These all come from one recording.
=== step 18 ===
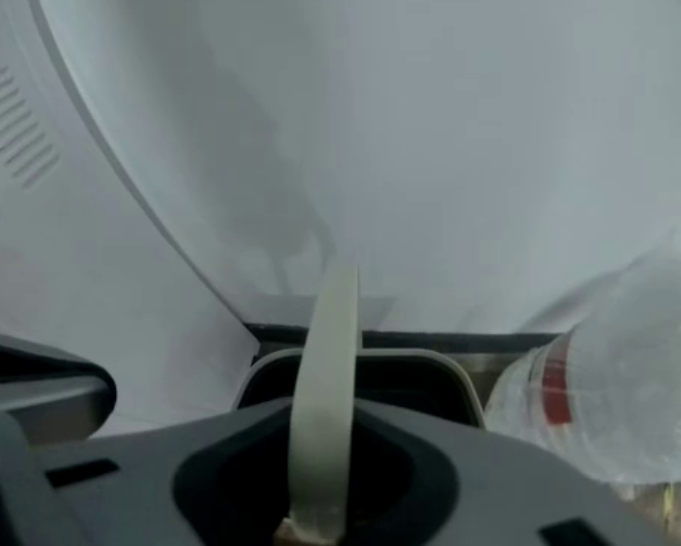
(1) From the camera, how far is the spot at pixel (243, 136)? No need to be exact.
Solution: approx. 7in
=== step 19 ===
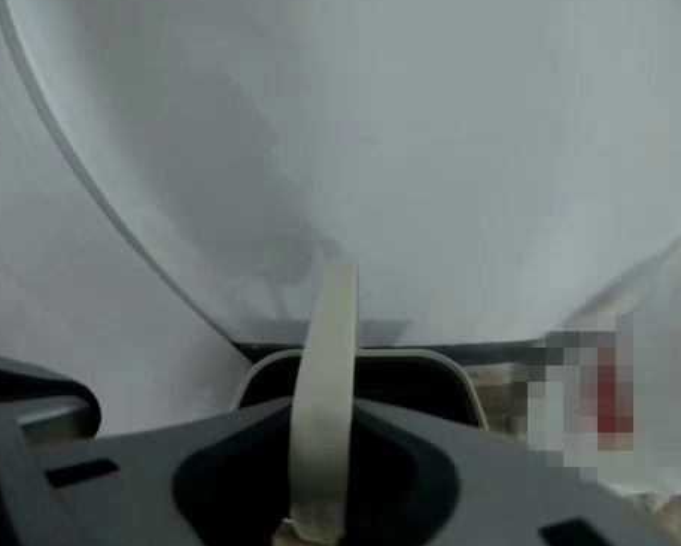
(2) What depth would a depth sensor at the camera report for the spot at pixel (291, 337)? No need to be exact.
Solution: approx. 15in
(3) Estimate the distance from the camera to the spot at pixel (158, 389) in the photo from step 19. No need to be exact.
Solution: approx. 9in
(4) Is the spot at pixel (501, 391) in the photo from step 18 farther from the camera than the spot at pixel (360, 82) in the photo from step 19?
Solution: yes
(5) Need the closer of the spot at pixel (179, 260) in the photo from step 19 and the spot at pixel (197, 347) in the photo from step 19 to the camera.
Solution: the spot at pixel (179, 260) in the photo from step 19
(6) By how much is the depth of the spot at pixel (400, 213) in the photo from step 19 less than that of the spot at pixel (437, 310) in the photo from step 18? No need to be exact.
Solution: 8in
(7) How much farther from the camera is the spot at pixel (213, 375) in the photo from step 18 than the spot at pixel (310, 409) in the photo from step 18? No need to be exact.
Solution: approx. 12in
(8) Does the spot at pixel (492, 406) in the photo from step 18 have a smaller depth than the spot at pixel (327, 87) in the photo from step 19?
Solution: no
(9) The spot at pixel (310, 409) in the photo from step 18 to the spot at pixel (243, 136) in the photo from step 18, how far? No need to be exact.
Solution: approx. 9in
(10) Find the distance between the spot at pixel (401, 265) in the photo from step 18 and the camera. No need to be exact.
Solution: approx. 12in
